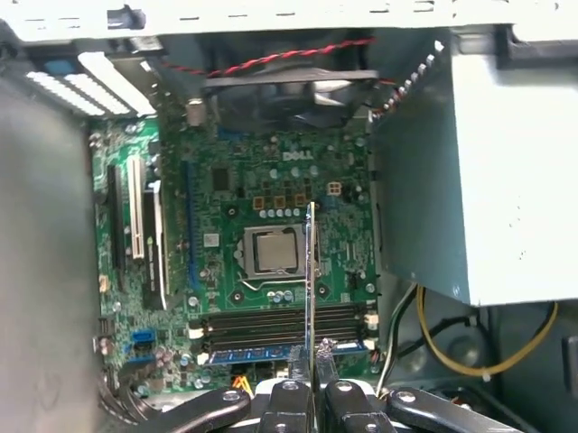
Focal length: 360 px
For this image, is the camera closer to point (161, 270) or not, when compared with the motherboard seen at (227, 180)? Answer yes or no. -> yes
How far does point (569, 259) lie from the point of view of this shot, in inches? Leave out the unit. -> 7.2
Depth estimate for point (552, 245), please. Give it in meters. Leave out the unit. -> 0.183
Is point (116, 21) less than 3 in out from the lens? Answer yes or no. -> no
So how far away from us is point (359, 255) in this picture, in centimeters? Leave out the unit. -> 32.3
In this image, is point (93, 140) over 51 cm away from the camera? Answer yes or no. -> no
